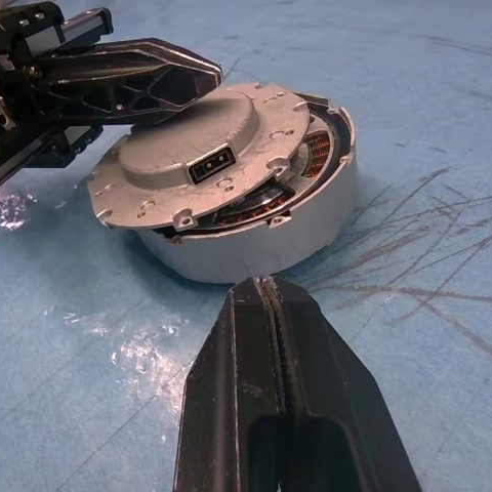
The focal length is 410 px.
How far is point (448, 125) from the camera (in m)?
0.186
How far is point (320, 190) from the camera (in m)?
0.130
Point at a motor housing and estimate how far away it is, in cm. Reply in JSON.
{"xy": [272, 241], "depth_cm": 13.2}
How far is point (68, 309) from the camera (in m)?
0.179
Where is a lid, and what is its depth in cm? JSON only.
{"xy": [200, 163], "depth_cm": 13.8}
